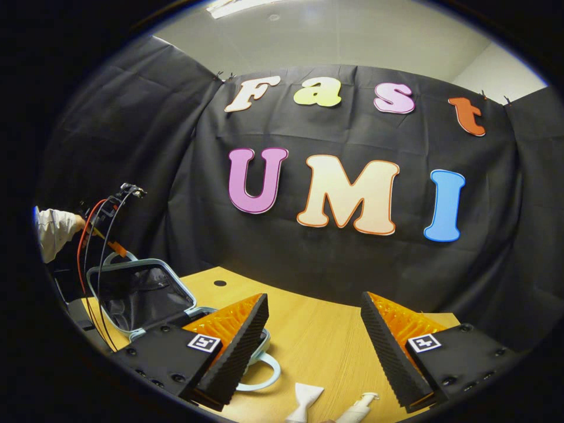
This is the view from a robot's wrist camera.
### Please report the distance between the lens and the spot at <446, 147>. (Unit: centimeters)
53.0 cm.

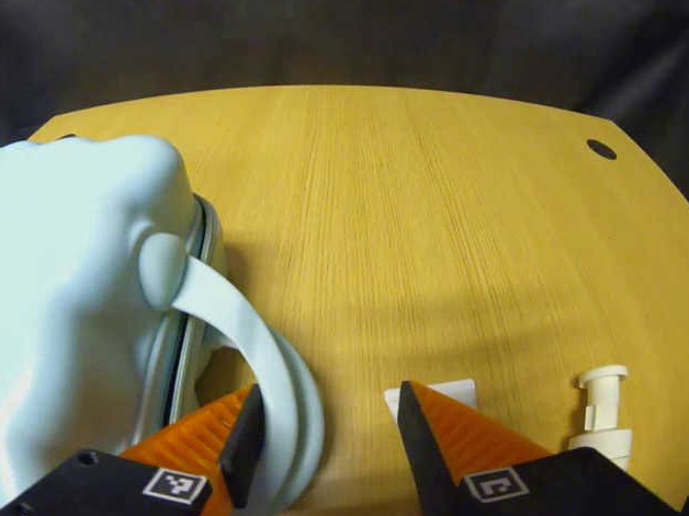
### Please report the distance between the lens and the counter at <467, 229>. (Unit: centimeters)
27.1 cm.

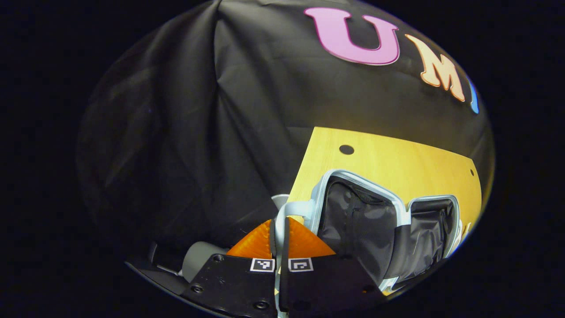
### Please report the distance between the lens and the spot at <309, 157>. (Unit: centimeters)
48.3 cm.

